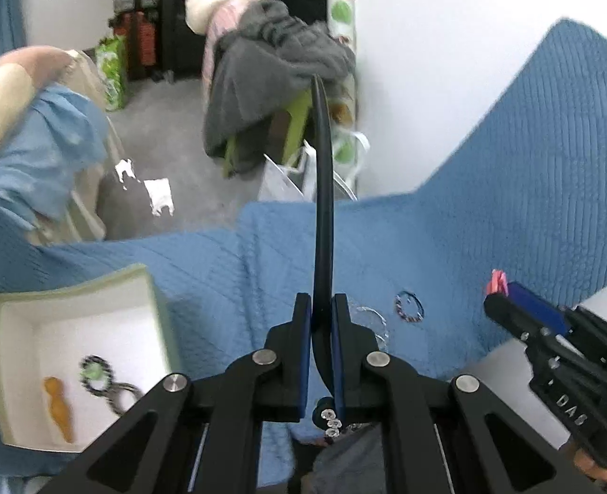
The camera is separated from the blue quilt located at column 536, row 200 by 33.3 cm.
Of the surface at column 372, row 67 and the thin black headband located at column 324, row 181, the one nearer the lens is the thin black headband located at column 324, row 181.
The surface at column 170, row 123 appears at a camera distance of 112.7 cm.
Along the camera's viewing axis, the surface at column 450, row 387 is 6.6 cm out.
Weighing the surface at column 134, row 109 against the surface at column 92, row 359 for camera distance, the nearer is the surface at column 92, row 359.
The surface at column 491, row 50 has a depth from the camera of 38.3 cm.
